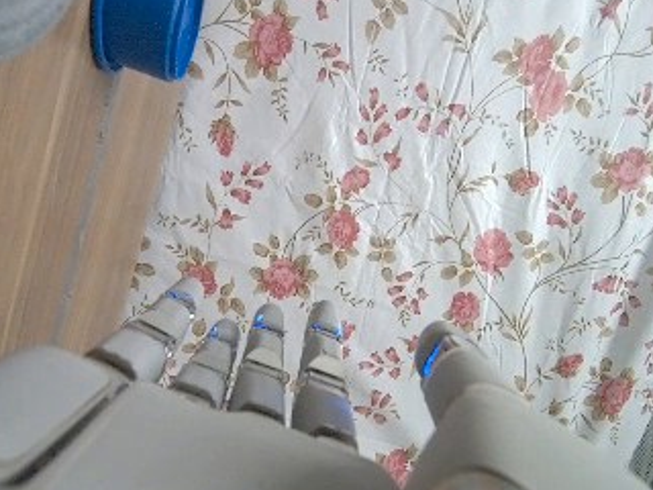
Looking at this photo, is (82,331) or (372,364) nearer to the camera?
(82,331)

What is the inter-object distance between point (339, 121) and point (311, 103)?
0.145 ft

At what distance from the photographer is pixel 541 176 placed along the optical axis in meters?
0.700

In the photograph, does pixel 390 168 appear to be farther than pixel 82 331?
Yes

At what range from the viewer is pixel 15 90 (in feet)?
0.653

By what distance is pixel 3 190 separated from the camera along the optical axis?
20.7 cm

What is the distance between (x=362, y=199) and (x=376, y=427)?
1.086ft

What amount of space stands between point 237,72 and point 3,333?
0.449 m

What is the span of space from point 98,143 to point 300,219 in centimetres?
34.5

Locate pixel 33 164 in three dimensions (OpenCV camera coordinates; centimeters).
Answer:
(-15.5, -3.9, 23.3)

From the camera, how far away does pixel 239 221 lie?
62.8cm

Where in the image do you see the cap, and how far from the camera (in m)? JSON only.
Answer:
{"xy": [141, 1], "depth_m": 0.266}

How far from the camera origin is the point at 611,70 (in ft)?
2.283

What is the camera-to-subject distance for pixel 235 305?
0.639 meters

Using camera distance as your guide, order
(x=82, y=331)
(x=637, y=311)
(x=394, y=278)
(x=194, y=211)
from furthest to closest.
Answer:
(x=637, y=311) > (x=394, y=278) > (x=194, y=211) > (x=82, y=331)

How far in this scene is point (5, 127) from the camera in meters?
0.197

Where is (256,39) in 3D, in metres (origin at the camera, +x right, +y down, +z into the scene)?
(-0.094, -0.237, 0.608)

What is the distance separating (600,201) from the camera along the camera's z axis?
2.346 ft
